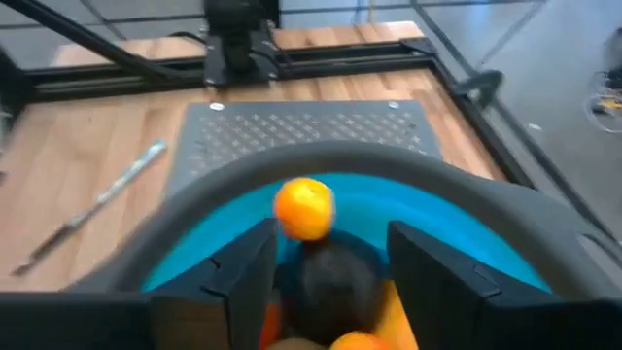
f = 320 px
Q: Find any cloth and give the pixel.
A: No cloth in view, so I can't say.
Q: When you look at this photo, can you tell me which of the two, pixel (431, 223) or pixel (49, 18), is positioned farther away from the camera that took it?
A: That would be pixel (49, 18).
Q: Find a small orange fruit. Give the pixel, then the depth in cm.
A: (303, 206), 14.0 centimeters
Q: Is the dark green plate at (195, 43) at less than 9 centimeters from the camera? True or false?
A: This photo doesn't show any dark green plate.
